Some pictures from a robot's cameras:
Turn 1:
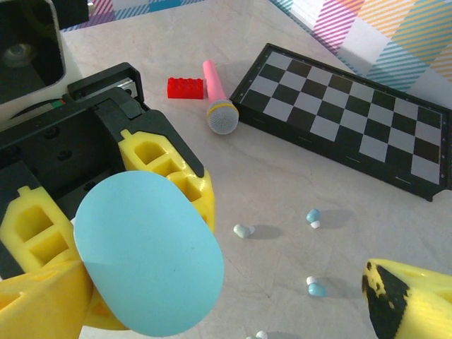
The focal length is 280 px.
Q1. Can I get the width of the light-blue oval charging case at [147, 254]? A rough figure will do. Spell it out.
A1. four centimetres

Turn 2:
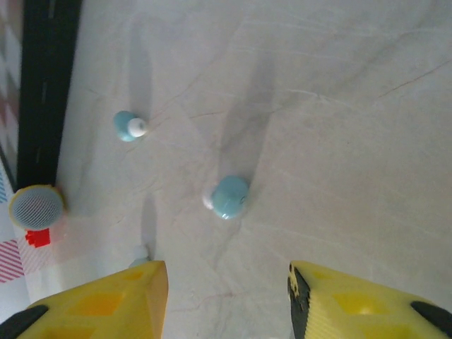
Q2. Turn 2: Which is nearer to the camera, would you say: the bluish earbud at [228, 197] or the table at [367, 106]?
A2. the table

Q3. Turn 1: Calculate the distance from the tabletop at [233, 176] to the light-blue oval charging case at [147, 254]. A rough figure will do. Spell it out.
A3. thirty-four centimetres

